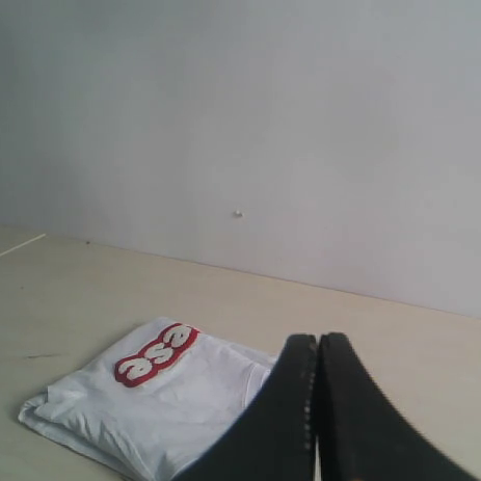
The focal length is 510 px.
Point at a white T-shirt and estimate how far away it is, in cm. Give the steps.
Location: (151, 404)
Endpoints: (108, 464), (179, 323)
Apparent size = sqrt((179 - 108)**2 + (464 - 323)**2) = 158 px
True size ~ 21.1 cm
Depth = focal length * true size / apparent size = 510 * 21.1 / 158 = 68.1 cm
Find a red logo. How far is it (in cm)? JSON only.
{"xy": [164, 350], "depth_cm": 70.4}
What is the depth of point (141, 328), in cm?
76.8
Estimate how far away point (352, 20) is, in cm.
67.3
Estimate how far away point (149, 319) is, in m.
0.829
